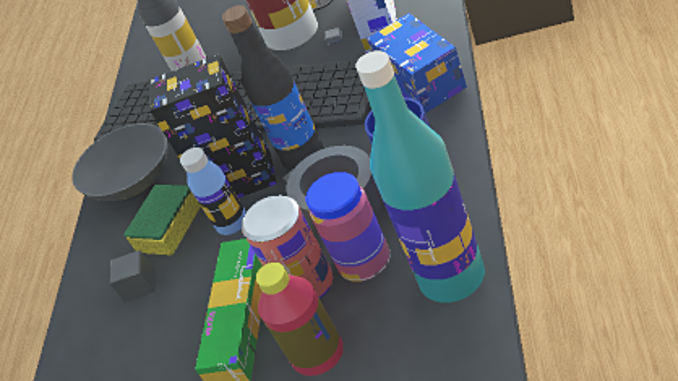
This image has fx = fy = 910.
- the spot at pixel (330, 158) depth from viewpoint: 113.8 cm
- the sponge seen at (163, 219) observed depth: 117.1 cm
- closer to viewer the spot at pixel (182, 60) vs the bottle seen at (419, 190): the bottle seen at (419, 190)
